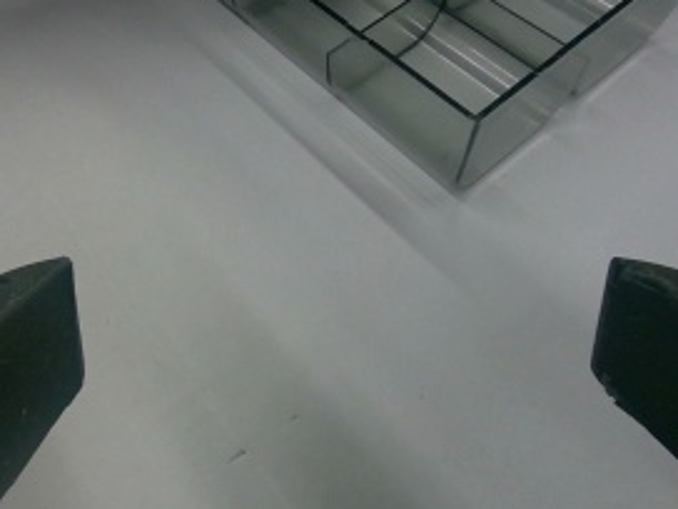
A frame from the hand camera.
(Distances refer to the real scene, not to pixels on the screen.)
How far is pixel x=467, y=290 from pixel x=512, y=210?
As the crow flies, pixel x=467, y=290 to pixel x=512, y=210 is 3 centimeters.
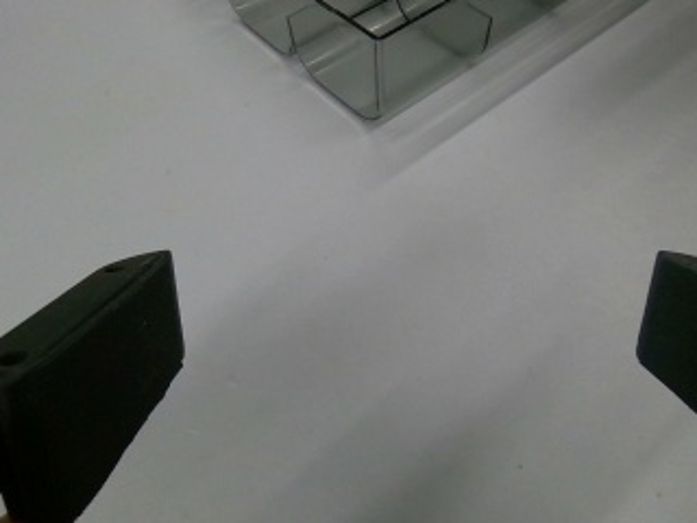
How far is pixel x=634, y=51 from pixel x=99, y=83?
As the crow flies, pixel x=634, y=51 to pixel x=99, y=83 is 25 centimeters.
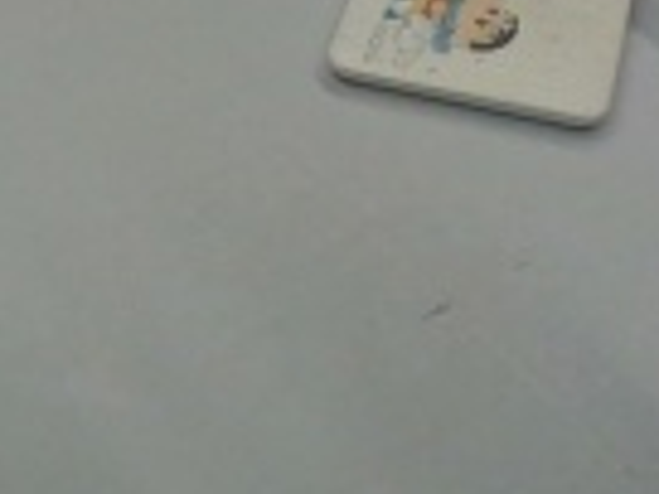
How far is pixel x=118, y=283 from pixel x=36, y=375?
As the crow flies, pixel x=118, y=283 to pixel x=36, y=375 is 2 centimeters.
